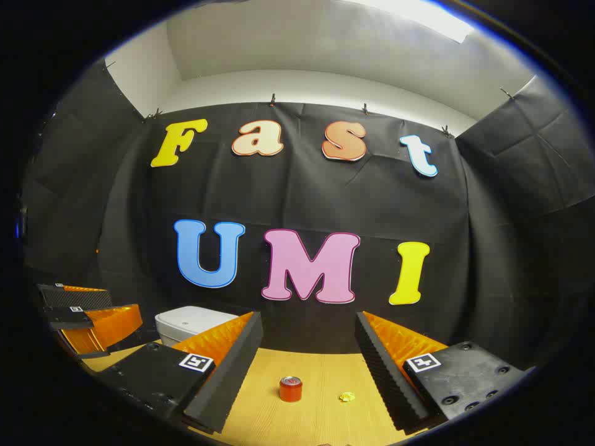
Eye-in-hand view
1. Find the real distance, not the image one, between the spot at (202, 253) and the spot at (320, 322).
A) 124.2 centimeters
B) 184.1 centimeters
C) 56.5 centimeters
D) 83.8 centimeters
C) 56.5 centimeters
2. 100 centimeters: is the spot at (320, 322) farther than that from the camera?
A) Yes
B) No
B) No
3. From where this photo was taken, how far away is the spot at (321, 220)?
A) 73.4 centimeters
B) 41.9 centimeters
A) 73.4 centimeters
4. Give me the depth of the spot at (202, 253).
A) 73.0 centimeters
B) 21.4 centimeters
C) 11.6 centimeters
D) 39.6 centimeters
A) 73.0 centimeters
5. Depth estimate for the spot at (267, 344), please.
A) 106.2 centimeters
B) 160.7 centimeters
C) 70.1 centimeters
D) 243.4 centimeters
C) 70.1 centimeters
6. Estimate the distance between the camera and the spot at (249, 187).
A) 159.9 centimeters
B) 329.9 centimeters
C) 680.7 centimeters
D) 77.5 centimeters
D) 77.5 centimeters
